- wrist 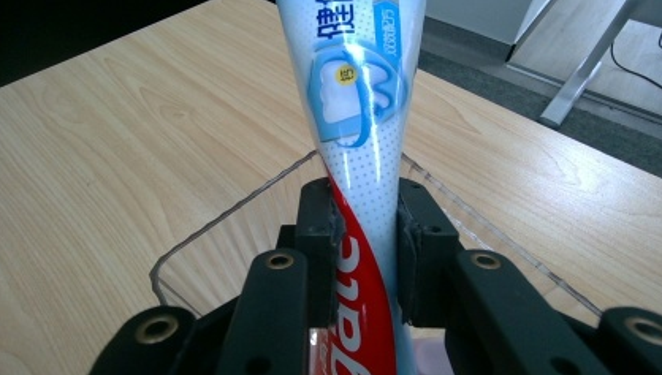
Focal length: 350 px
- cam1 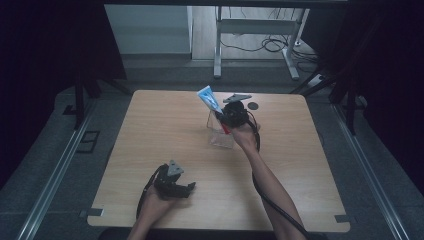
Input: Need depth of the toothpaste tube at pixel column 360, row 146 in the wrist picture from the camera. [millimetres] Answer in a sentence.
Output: The z-distance from the camera to the toothpaste tube at pixel column 360, row 146 in the wrist picture is 84 mm.
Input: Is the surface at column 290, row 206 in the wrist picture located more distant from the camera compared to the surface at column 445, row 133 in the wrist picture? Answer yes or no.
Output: no
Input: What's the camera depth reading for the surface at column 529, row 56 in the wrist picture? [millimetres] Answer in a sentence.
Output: The camera depth at the surface at column 529, row 56 in the wrist picture is 1381 mm.
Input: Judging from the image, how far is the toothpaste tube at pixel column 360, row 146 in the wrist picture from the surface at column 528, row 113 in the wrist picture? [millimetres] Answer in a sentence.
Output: The real-world distance between the toothpaste tube at pixel column 360, row 146 in the wrist picture and the surface at column 528, row 113 in the wrist picture is approximately 1326 mm.
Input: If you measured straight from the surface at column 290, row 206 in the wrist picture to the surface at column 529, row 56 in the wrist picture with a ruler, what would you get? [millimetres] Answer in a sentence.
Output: The surface at column 290, row 206 in the wrist picture and the surface at column 529, row 56 in the wrist picture are 1509 mm apart.
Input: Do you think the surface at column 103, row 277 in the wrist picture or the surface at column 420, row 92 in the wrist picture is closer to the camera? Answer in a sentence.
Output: Between the surface at column 103, row 277 in the wrist picture and the surface at column 420, row 92 in the wrist picture, the one closer to the camera is the surface at column 103, row 277 in the wrist picture.
